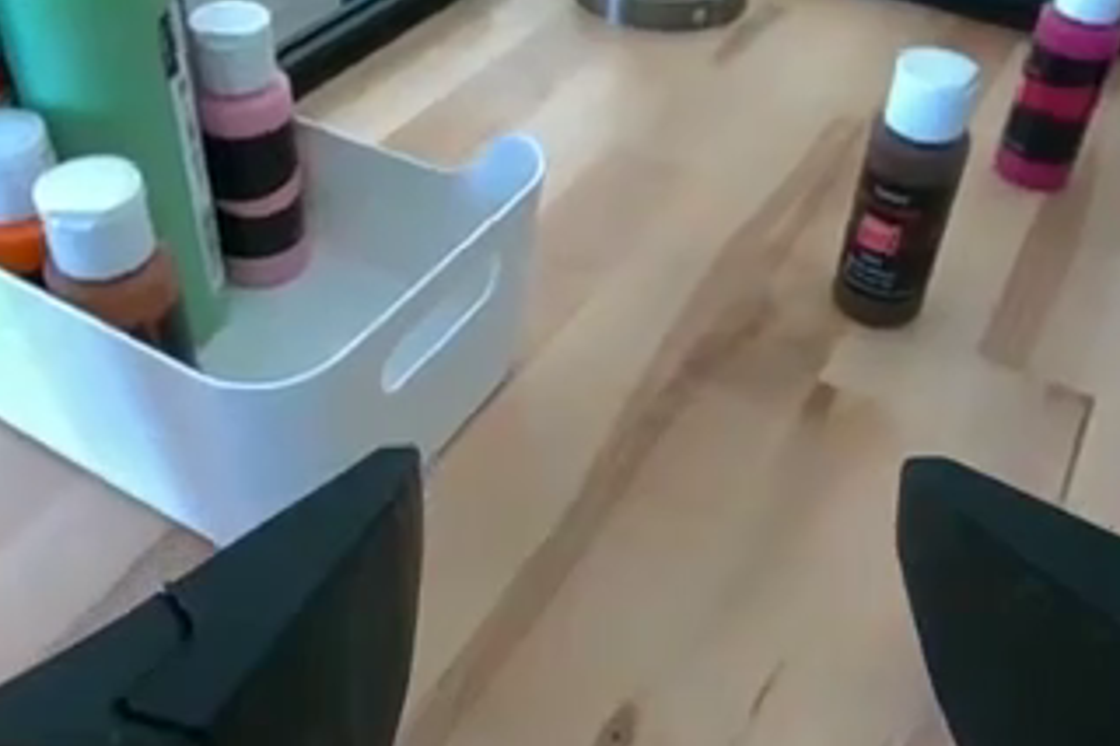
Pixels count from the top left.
Input: Would a finger opening of 6 cm be too small for the brown bottle located at (908, 187)?
Output: no
Input: As seen in the frame, should the brown bottle located at (908, 187) be carried up or down to reach the pink bottle located at (1065, 75)?
Output: up
